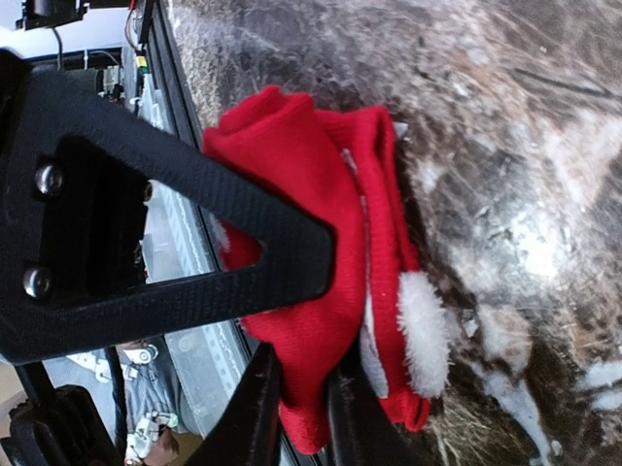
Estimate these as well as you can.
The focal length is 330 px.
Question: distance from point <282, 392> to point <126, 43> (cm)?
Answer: Roughly 62 centimeters in a straight line.

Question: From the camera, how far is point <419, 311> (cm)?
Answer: Around 6 centimeters.

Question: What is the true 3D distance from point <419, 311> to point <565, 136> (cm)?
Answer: About 4 centimeters apart.

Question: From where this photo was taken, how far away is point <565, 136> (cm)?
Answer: Estimated at 4 centimeters.

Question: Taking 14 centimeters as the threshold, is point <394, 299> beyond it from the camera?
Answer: no

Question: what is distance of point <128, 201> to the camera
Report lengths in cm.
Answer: Somewhere near 8 centimeters.

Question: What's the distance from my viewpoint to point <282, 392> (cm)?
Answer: Roughly 7 centimeters.

